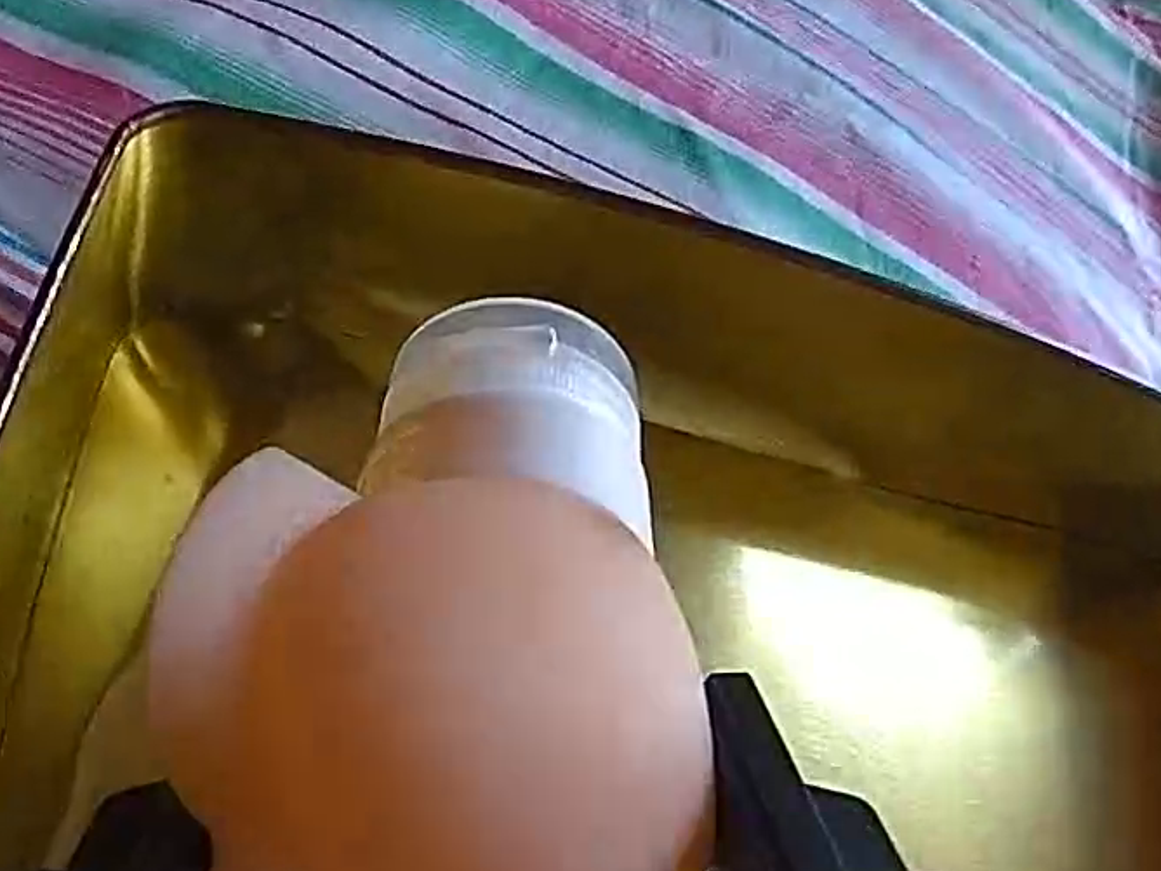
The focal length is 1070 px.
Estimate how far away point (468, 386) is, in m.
0.123
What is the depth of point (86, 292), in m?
0.131
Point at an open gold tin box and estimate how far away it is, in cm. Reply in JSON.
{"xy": [944, 678], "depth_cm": 19.3}
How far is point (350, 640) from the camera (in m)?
0.094
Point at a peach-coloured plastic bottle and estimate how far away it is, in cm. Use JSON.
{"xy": [457, 731], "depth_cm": 9.0}
